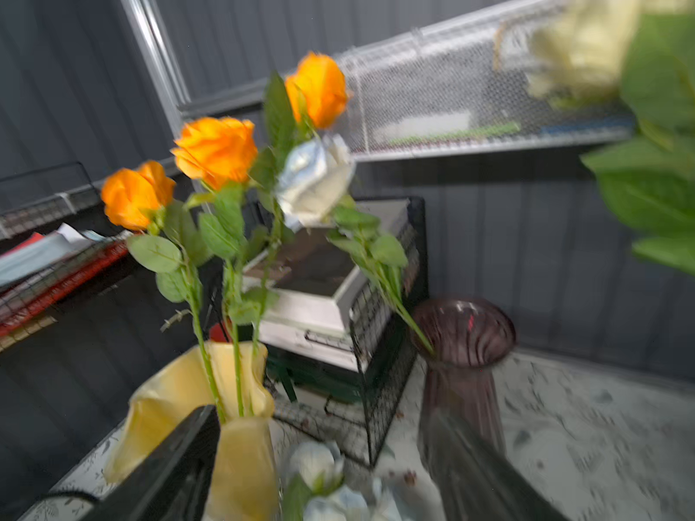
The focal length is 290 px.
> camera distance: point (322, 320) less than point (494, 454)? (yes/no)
No
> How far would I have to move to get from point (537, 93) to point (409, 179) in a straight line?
roughly 312 millimetres
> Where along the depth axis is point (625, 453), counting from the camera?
Close to 386 millimetres.
